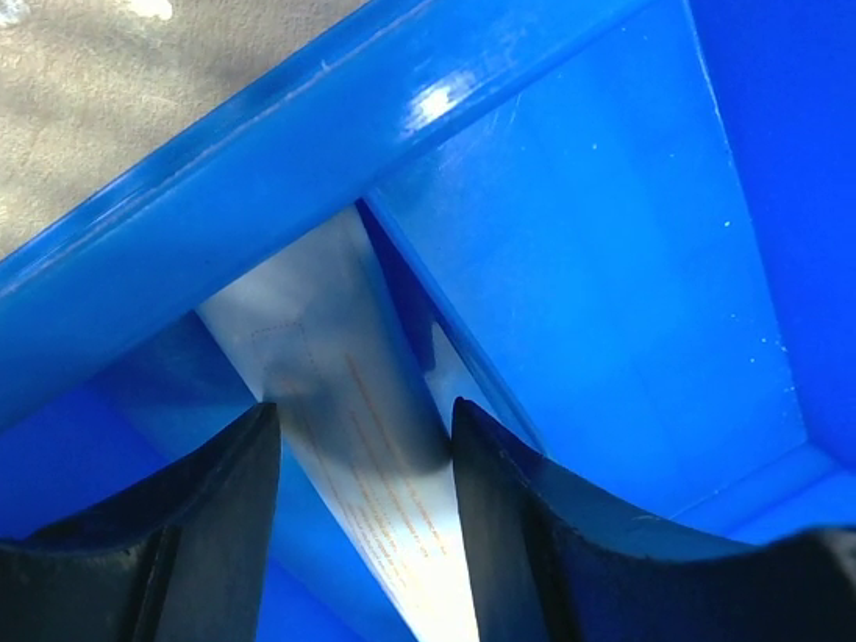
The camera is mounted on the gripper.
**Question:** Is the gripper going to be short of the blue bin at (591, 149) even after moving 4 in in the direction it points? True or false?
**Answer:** false

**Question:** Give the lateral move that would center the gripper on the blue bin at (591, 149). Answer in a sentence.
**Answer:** The lateral offset of the blue bin at (591, 149) from the gripper fingertips is 2.1 in to the right.

